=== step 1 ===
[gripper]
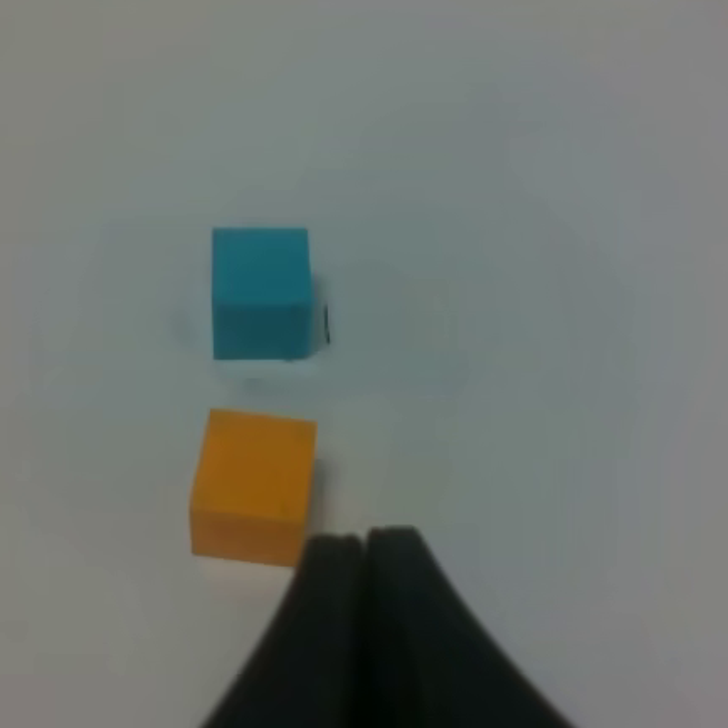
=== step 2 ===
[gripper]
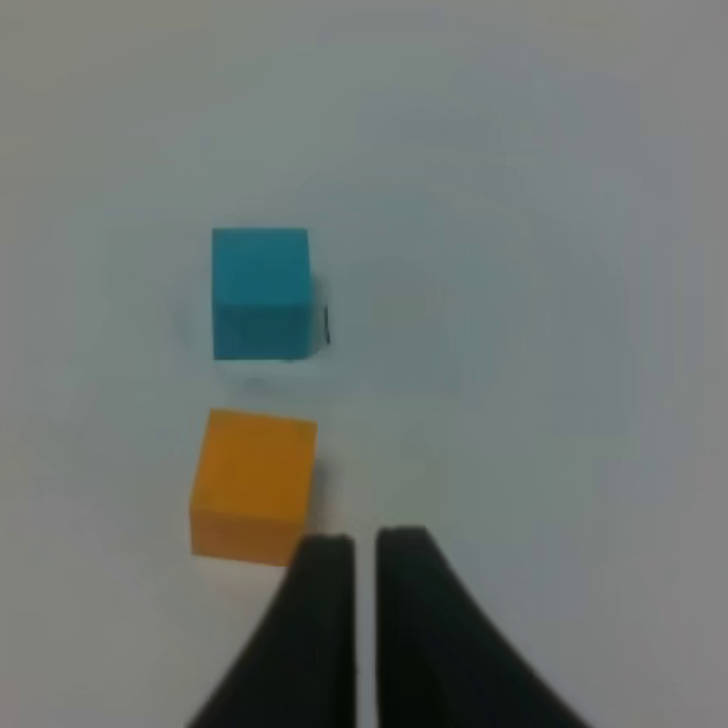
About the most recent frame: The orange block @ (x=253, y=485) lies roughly 9 inches from the fingertips.
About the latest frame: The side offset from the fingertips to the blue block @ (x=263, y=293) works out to 1 inch to the left.
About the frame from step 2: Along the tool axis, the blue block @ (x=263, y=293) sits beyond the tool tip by 11 inches.
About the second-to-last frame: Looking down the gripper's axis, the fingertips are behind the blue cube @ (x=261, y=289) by 11 inches.
